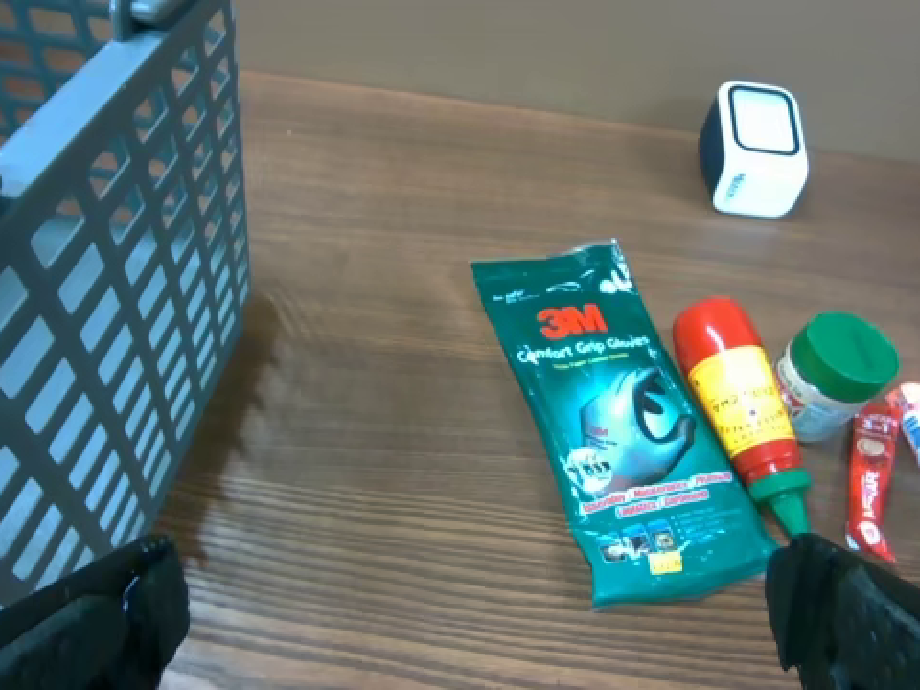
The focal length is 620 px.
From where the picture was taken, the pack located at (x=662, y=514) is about 39.8 cm away.
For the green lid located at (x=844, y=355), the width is 6.5 cm.
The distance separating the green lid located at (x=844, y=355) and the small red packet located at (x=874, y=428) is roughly 9.7 cm.
